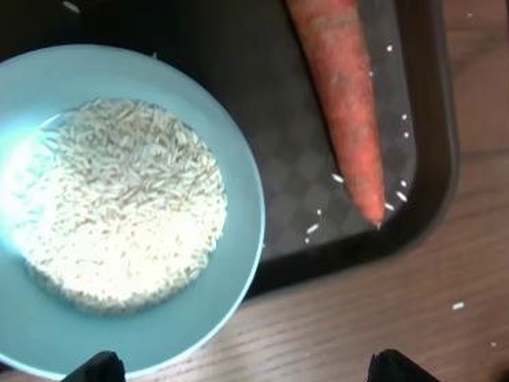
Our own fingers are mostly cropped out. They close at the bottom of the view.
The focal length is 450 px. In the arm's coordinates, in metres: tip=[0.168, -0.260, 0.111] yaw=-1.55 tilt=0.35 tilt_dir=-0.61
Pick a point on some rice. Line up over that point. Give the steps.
Rice: at (118, 234)
Going straight down, the gripper lands at: (192, 253)
Gap right in the picture ≈ -0.032 m
Gap up in the picture ≈ 0.010 m
Picture right, in the arm's axes = (cos(yaw), sin(yaw)) = (cos(-1.55), sin(-1.55)) = (0.021, -1.000)
Picture up, in the arm's axes = (-sin(yaw), cos(yaw)) = (1.000, 0.021)
Move = gap right * picture right + gap up * picture up = -0.032 * (0.021, -1.000) + 0.010 * (1.000, 0.021) = (0.009, 0.032) m
Goal = tip + move = (0.168, -0.260) + (0.009, 0.032) = (0.177, -0.228) m
Distance to move = sqrt(0.009^2 + 0.032^2) = 0.033 m
Lined up before moving (within 0.02 m)? 0.033 >= 0.02, so no
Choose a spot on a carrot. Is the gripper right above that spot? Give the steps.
Carrot: at (352, 106)
Going straight down, the gripper lands at: (192, 253)
Gap right in the picture ≈ 0.067 m
Gap up in the picture ≈ 0.064 m
Picture right, in the arm's axes = (cos(yaw), sin(yaw)) = (cos(-1.55), sin(-1.55)) = (0.021, -1.000)
Picture up, in the arm's axes = (-sin(yaw), cos(yaw)) = (1.000, 0.021)
Move = gap right * picture right + gap up * picture up = 0.067 * (0.021, -1.000) + 0.064 * (1.000, 0.021) = (0.065, -0.066) m
Goal = tip + move = (0.168, -0.260) + (0.065, -0.066) = (0.233, -0.326) m
Distance to move = sqrt(0.065^2 + (-0.066)^2) = 0.093 m
Lined up (within 0.02 m)? 0.093 >= 0.02, so no
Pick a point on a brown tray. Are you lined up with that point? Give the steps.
Brown tray: at (196, 17)
Going straight down, the gripper lands at: (192, 253)
Gap right in the picture ≈ 0.004 m
Gap up in the picture ≈ 0.102 m
Picture right, in the arm's axes = (cos(yaw), sin(yaw)) = (cos(-1.55), sin(-1.55)) = (0.021, -1.000)
Picture up, in the arm's axes = (-sin(yaw), cos(yaw)) = (1.000, 0.021)
Move = gap right * picture right + gap up * picture up = 0.004 * (0.021, -1.000) + 0.102 * (1.000, 0.021) = (0.102, -0.002) m
Goal = tip + move = (0.168, -0.260) + (0.102, -0.002) = (0.270, -0.262) m
Distance to move = sqrt(0.102^2 + (-0.002)^2) = 0.102 m
Lined up (within 0.02 m)? 0.102 >= 0.02, so no
